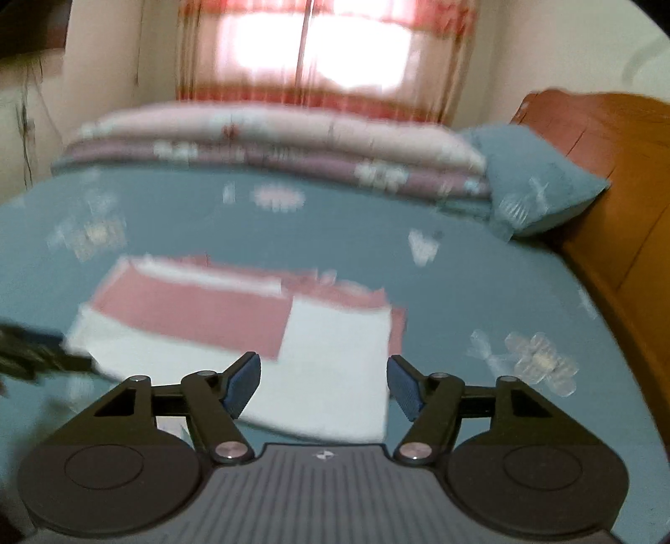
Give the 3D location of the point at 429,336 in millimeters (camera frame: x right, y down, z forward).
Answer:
(160, 78, 454)

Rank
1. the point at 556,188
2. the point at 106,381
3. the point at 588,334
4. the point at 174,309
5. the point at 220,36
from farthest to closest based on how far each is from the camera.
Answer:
the point at 220,36, the point at 556,188, the point at 588,334, the point at 174,309, the point at 106,381

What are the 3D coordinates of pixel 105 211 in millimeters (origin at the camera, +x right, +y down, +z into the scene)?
(-573, -195, 647)

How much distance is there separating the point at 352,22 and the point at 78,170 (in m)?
2.00

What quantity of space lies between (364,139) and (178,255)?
0.66 m

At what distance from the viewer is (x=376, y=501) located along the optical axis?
0.04 meters

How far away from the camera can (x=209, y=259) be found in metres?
0.54

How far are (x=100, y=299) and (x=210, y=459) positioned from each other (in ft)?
1.49

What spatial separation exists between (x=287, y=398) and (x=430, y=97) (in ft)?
7.70

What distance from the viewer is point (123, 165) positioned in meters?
0.95

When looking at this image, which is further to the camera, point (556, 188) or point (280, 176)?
point (280, 176)

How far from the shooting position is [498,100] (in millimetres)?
1649

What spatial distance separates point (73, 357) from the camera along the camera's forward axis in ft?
0.60

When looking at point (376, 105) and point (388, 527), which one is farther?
point (376, 105)

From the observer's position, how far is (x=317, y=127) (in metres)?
0.88

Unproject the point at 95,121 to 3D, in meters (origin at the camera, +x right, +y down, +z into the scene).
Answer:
(-1.595, -1.148, 1.487)

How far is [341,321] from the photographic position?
427 millimetres

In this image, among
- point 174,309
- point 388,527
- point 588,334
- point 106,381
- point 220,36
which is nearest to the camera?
point 388,527

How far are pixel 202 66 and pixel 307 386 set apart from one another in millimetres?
2623

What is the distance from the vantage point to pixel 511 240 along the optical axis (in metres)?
0.81

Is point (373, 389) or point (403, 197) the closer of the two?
point (373, 389)

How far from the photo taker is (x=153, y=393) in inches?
3.02

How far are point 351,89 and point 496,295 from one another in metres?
2.04
